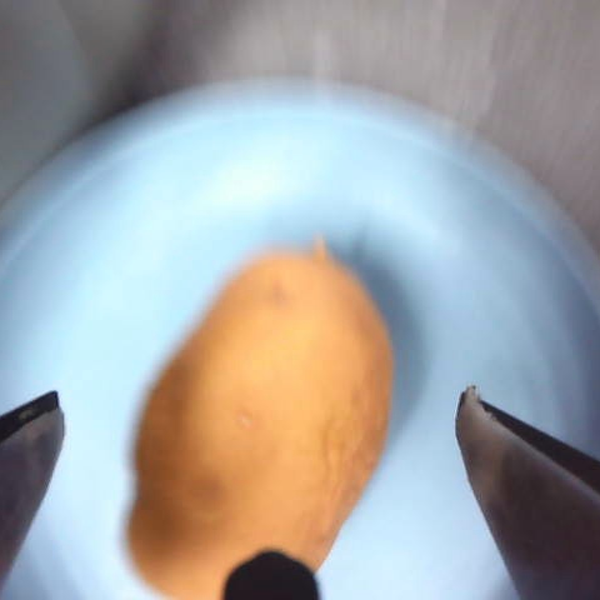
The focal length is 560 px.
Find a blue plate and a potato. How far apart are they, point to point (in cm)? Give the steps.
Blue plate: pixel (478, 225), depth ≈ 17.4 cm
Potato: pixel (265, 426), depth ≈ 12.4 cm
Gap in the image plane ≈ 8.3 cm
Depth gap = 17.4 − 12.4 = 5.0 cm
Distance = √(gap in the image plane² + depth gap²) = √(8.3² + 5.0²) = 9.7 cm
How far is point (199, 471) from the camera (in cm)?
12.5
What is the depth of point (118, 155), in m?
0.18
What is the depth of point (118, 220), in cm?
18.6
